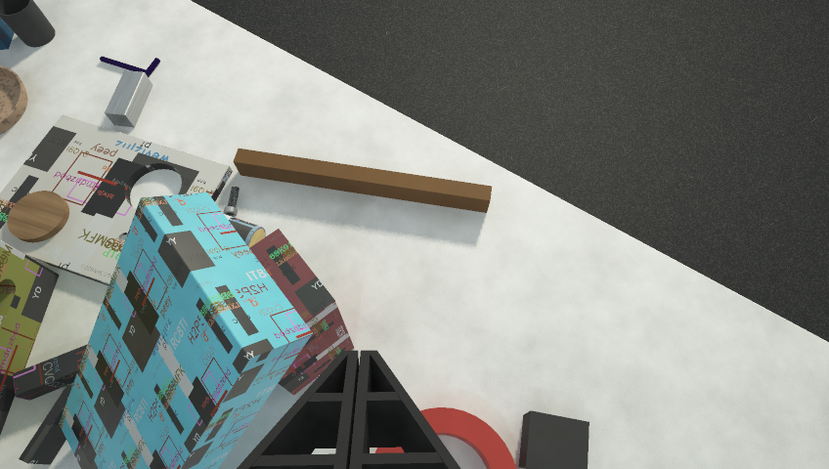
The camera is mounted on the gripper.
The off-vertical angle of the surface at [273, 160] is 90°.
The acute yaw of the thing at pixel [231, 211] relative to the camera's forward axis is 1°.
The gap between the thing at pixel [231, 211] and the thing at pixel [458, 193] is 1.8 centimetres.
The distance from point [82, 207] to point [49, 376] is 16.1 centimetres.
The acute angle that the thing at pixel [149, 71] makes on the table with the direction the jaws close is 21°.
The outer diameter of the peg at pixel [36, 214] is 5.1 centimetres.
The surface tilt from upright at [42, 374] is 90°.
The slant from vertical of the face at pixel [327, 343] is 0°.
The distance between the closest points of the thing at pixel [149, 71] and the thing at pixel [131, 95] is 1.0 centimetres.
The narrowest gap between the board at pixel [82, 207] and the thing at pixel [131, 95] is 1.0 centimetres.
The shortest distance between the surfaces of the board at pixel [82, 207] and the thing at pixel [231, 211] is 1.1 centimetres.
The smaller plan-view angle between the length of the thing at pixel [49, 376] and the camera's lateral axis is 24°.
